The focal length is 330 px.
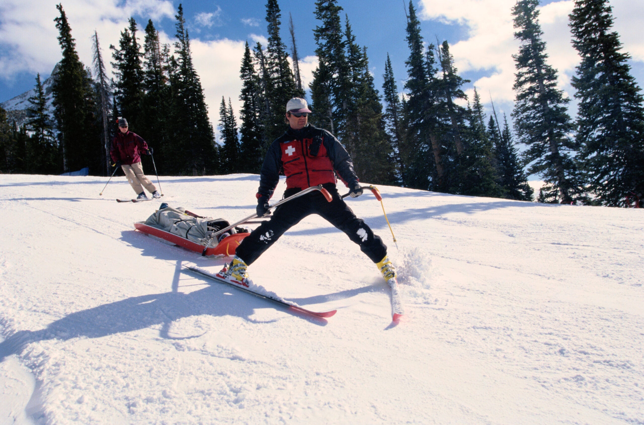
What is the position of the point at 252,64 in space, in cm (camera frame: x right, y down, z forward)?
(-851, -1812, 4041)

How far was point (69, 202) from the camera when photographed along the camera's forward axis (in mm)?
6898

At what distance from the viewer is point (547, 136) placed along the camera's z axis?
22.1 metres

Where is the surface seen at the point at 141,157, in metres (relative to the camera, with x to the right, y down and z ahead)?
(-17.41, -5.35, 31.84)

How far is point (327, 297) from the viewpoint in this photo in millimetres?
2842

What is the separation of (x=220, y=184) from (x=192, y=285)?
8.32 metres

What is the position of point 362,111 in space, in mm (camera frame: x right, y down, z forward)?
(3312, -8327, 27078)

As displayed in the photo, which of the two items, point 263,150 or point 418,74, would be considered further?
point 263,150

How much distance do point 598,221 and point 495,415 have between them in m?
5.44

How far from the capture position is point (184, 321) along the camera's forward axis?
229cm

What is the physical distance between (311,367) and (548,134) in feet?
85.1

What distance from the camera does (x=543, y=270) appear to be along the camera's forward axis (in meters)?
3.39

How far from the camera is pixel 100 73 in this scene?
86.6 feet

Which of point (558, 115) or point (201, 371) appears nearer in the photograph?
point (201, 371)

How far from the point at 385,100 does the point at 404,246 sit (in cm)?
4200

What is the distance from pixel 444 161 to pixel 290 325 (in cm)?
2617

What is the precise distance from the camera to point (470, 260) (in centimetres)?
392

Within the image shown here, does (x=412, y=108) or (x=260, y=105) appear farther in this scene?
(x=260, y=105)

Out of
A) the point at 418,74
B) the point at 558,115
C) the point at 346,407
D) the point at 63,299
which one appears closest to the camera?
the point at 346,407

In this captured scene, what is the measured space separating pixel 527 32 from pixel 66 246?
28868 millimetres

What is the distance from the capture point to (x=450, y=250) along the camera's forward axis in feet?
14.4

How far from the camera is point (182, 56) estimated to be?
119 feet

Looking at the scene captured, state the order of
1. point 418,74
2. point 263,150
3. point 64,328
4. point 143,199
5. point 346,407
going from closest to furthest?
point 346,407 < point 64,328 < point 143,199 < point 418,74 < point 263,150
